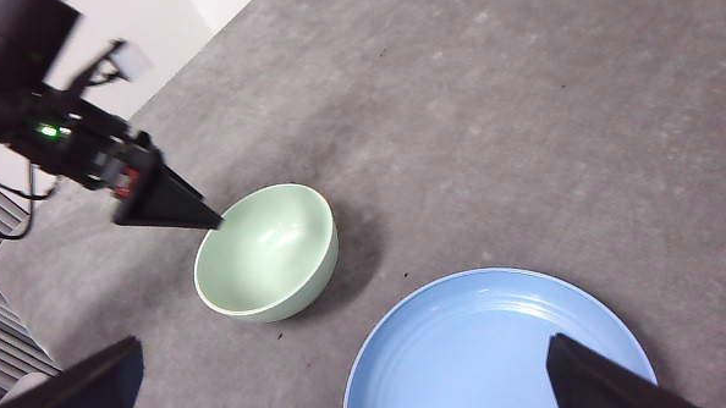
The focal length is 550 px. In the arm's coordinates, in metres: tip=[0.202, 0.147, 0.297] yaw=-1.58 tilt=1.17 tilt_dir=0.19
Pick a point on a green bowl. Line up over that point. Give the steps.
Green bowl: pixel (265, 264)
Where the gripper would land: below the picture
Error right in the picture ~ -0.196 m
Error up in the picture ~ 0.272 m
Picture right, in the arm's axes = (cos(yaw), sin(yaw)) = (cos(-1.58), sin(-1.58)) = (-0.009, -1.000)
Picture up, in the arm's axes = (-sin(yaw), cos(yaw)) = (1.000, -0.009)
Move = error right * picture right + error up * picture up = -0.196 * (-0.009, -1.000) + 0.272 * (1.000, -0.009) = (0.274, 0.194) m
New position = tip + move = (0.202, 0.147) + (0.274, 0.194) = (0.476, 0.341) m
Distance to move = sqrt(0.274**2 + 0.194**2) = 0.336 m
Lined up before the move (within 0.02 m)? 0.336 >= 0.02, so no
